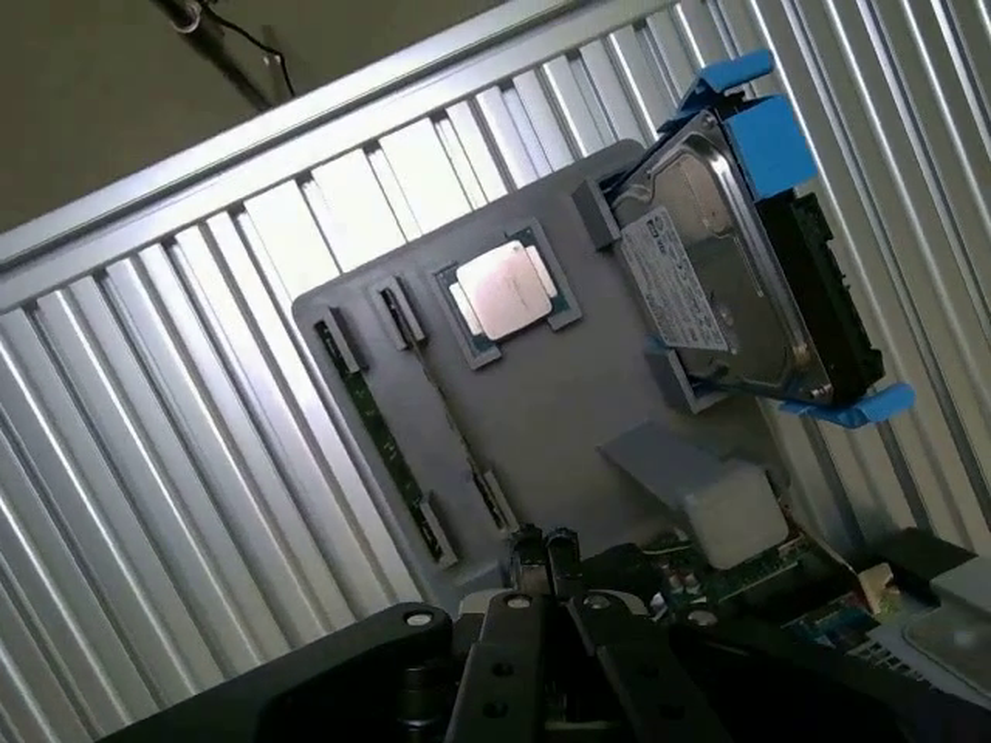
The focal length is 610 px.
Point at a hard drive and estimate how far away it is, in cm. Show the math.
Pixel: (737, 279)
Endpoints: (677, 132), (792, 400)
Apparent span = √((792 − 677)² + (400 − 132)²) = 292 px
Real span ≈ 9.9 cm
Distance = focal length × real span / apparent span = 610 × 9.9 / 292 = 20.7 cm
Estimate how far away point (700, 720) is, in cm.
7.1
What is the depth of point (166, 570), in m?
0.334
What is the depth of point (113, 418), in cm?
32.7
